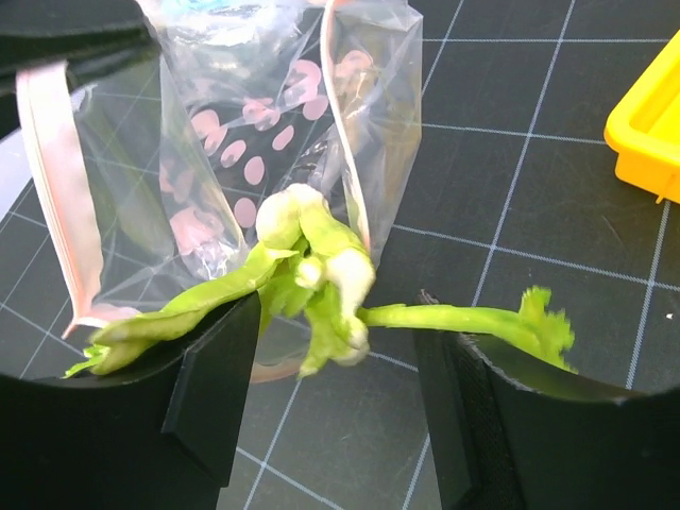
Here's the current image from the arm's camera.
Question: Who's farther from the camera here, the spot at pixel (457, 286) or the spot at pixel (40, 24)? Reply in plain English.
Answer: Of the spot at pixel (457, 286) and the spot at pixel (40, 24), the camera is farther from the spot at pixel (457, 286).

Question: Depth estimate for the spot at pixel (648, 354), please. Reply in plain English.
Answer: Looking through the camera, the spot at pixel (648, 354) is about 25.8 centimeters away.

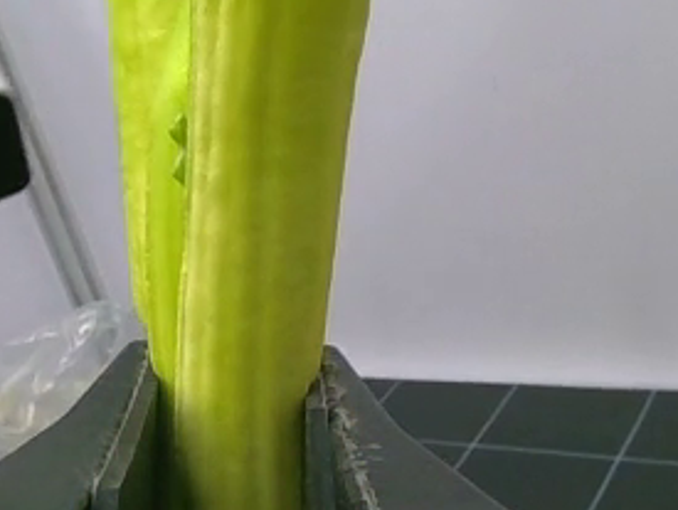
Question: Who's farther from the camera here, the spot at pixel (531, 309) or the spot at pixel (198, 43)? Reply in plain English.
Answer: Of the spot at pixel (531, 309) and the spot at pixel (198, 43), the camera is farther from the spot at pixel (531, 309).

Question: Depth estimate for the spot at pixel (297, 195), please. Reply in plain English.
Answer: Looking through the camera, the spot at pixel (297, 195) is about 10.2 centimeters away.

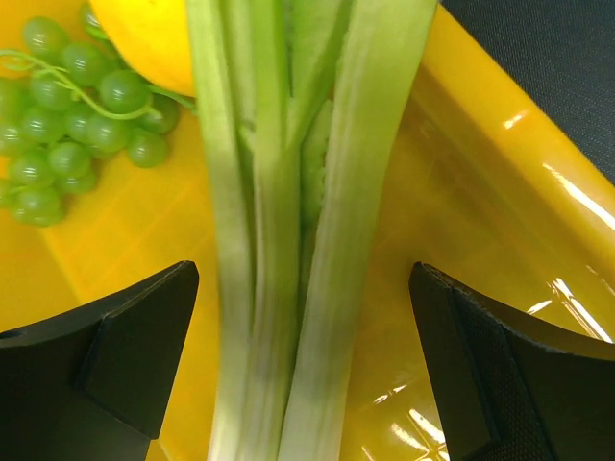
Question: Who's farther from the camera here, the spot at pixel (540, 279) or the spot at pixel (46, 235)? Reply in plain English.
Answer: Of the spot at pixel (540, 279) and the spot at pixel (46, 235), the camera is farther from the spot at pixel (46, 235).

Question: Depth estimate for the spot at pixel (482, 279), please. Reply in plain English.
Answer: Looking through the camera, the spot at pixel (482, 279) is about 14.3 centimeters away.

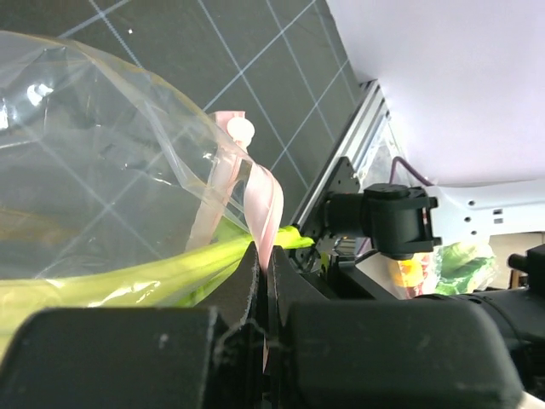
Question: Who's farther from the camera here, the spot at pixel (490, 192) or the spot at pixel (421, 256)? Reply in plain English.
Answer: Of the spot at pixel (490, 192) and the spot at pixel (421, 256), the camera is farther from the spot at pixel (421, 256).

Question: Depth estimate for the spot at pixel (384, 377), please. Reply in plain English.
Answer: Looking through the camera, the spot at pixel (384, 377) is about 3.0 centimeters away.

